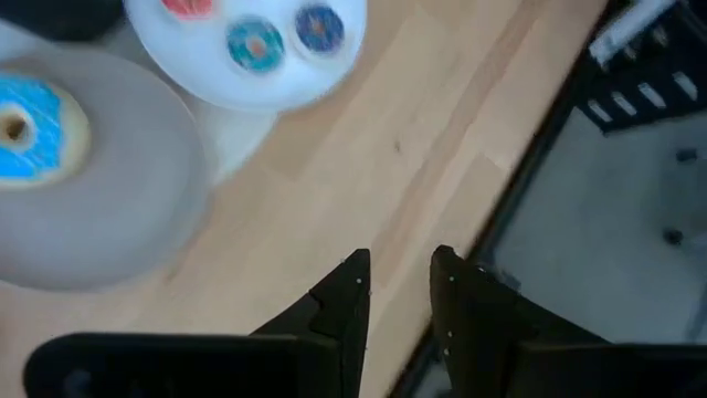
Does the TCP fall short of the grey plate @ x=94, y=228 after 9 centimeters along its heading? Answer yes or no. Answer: Yes
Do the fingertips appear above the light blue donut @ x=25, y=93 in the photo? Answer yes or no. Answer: No.
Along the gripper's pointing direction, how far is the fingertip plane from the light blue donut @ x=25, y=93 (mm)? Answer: Roughly 164 millimeters ahead of the tips.
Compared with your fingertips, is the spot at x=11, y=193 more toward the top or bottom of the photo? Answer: The spot at x=11, y=193 is nearer the top of the photo than the fingertips.
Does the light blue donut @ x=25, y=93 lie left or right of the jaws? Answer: left
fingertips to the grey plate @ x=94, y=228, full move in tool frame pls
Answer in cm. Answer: The fingertips will meet the grey plate @ x=94, y=228 after a gripper-frame move of 22.2 centimeters left, 6.1 centimeters down and 16.4 centimeters forward.
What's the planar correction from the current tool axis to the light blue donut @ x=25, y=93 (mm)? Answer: The gripper should go 244 millimeters left and 43 millimeters up.
